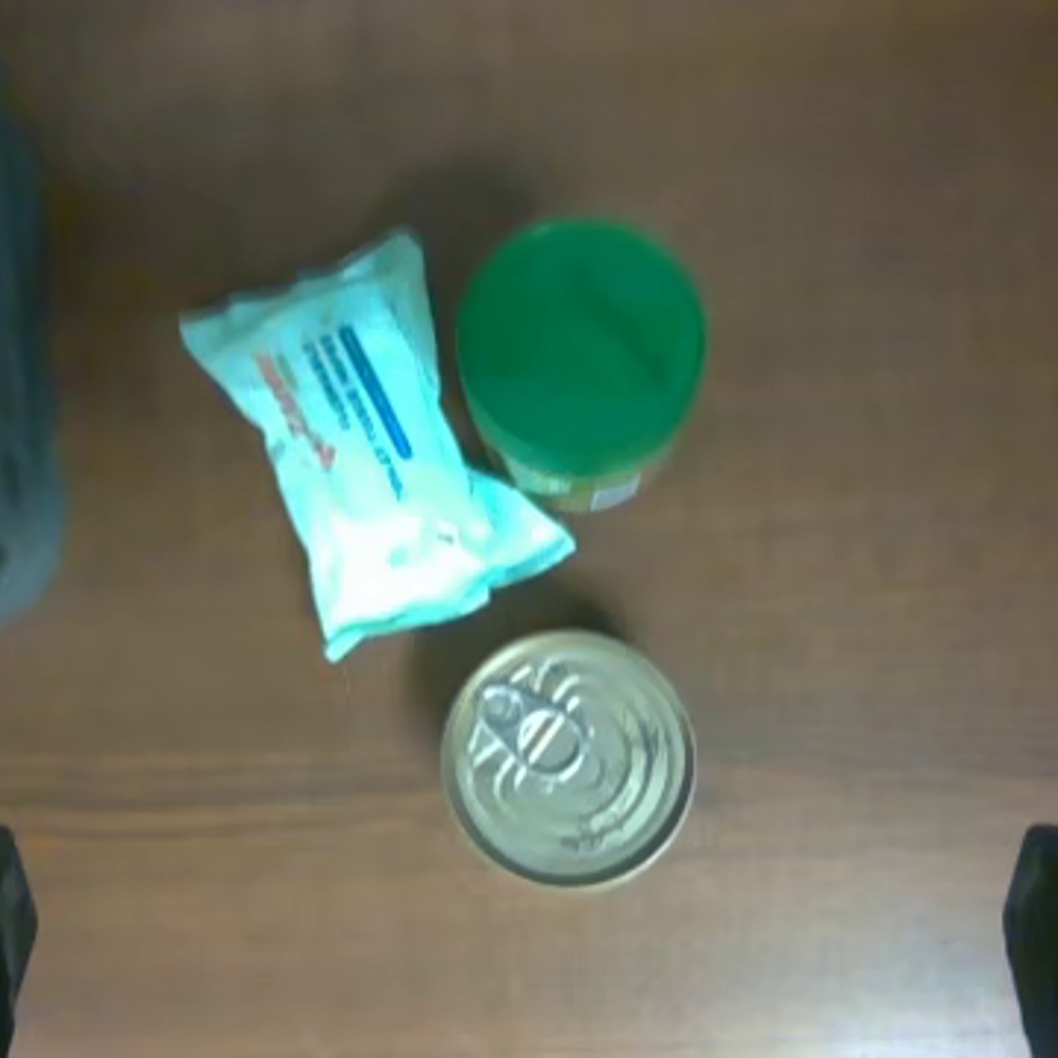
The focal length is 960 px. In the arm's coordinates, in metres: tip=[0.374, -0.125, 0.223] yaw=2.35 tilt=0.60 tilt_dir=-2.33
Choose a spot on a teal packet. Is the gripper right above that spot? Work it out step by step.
Teal packet: at (424, 533)
Going straight down, the gripper lands at: (544, 755)
Error right in the picture ≈ -0.037 m
Error up in the picture ≈ 0.068 m
Picture right, in the arm's axes = (cos(yaw), sin(yaw)) = (cos(2.35), sin(2.35)) = (-0.703, 0.711)
Picture up, in the arm's axes = (-sin(yaw), cos(yaw)) = (-0.711, -0.703)
Move = error right · picture right + error up · picture up = -0.037 · (-0.703, 0.711) + 0.068 · (-0.711, -0.703) = (-0.022, -0.074) m
New position = tip + move = (0.374, -0.125) + (-0.022, -0.074) = (0.352, -0.199) m
Length of the move = √((-0.022)² + (-0.074)²) = 0.077 m
Lined up (within 0.02 m)? 0.077 ≥ 0.02, so no
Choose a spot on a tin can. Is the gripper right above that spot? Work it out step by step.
Tin can: at (568, 745)
Going straight down, the gripper lands at: (544, 755)
Error right in the picture ≈ 0.007 m
Error up in the picture ≈ 0.003 m
Picture right, in the arm's axes = (cos(yaw), sin(yaw)) = (cos(2.35), sin(2.35)) = (-0.703, 0.711)
Picture up, in the arm's axes = (-sin(yaw), cos(yaw)) = (-0.711, -0.703)
Move = error right · picture right + error up · picture up = 0.007 · (-0.703, 0.711) + 0.003 · (-0.711, -0.703) = (-0.007, 0.003) m
New position = tip + move = (0.374, -0.125) + (-0.007, 0.003) = (0.367, -0.122) m
Length of the move = √((-0.007)² + 0.003²) = 0.008 m
Lined up (within 0.02 m)? 0.008 < 0.02, so yes
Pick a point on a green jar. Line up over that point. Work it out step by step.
Green jar: at (580, 307)
Going straight down, the gripper lands at: (544, 755)
Error right in the picture ≈ 0.010 m
Error up in the picture ≈ 0.120 m
Picture right, in the arm's axes = (cos(yaw), sin(yaw)) = (cos(2.35), sin(2.35)) = (-0.703, 0.711)
Picture up, in the arm's axes = (-sin(yaw), cos(yaw)) = (-0.711, -0.703)
Move = error right · picture right + error up · picture up = 0.010 · (-0.703, 0.711) + 0.120 · (-0.711, -0.703) = (-0.092, -0.077) m
New position = tip + move = (0.374, -0.125) + (-0.092, -0.077) = (0.282, -0.202) m
Length of the move = √((-0.092)² + (-0.077)²) = 0.120 m
Lined up before the move (within 0.02 m)? 0.120 ≥ 0.02, so no
